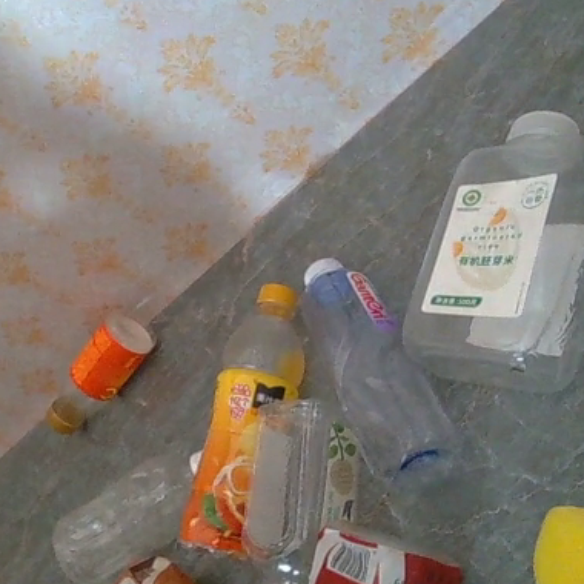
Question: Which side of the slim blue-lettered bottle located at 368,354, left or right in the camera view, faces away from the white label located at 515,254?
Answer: left

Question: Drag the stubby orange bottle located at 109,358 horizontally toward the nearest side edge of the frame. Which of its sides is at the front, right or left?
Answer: left

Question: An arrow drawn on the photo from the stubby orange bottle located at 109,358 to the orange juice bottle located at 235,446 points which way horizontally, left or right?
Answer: right

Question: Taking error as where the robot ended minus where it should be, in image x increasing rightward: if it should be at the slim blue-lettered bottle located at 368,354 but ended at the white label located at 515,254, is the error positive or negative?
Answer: positive

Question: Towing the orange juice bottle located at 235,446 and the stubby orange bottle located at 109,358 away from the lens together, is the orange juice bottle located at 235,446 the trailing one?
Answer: yes

